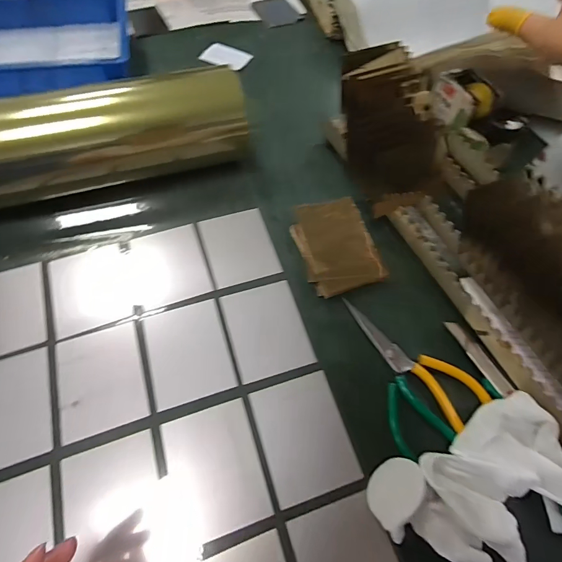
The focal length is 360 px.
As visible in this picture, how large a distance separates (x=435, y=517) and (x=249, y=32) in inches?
29.88

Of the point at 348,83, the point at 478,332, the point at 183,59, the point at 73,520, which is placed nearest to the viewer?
the point at 73,520

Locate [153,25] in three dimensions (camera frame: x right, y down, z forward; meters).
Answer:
(-0.237, -0.477, 0.623)

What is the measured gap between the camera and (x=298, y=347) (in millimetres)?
397

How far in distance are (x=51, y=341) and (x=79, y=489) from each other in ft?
0.46

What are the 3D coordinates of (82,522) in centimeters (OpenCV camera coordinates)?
(-17.3, 20.7, 32.3)

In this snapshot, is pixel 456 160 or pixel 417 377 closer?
pixel 417 377

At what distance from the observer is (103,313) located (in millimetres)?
402

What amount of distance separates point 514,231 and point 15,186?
57.0 centimetres

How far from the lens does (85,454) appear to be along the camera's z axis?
1.130ft

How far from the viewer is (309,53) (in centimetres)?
65.2

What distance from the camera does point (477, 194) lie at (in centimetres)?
38.5

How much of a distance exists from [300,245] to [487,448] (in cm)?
27.2

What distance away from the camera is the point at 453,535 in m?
0.32

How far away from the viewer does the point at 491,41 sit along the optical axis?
48.1 cm

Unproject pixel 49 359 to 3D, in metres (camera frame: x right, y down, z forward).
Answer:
(-0.238, 0.079, 0.368)

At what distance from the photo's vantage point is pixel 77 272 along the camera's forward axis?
1.331ft

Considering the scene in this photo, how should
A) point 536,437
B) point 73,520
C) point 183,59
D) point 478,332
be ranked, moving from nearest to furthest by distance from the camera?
point 73,520
point 536,437
point 478,332
point 183,59

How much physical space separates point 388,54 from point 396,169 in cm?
15.4

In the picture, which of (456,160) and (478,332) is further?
(456,160)

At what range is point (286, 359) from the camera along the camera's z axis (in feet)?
1.28

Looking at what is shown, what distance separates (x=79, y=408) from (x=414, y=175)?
50.4 centimetres

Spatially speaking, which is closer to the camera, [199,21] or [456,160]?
[456,160]
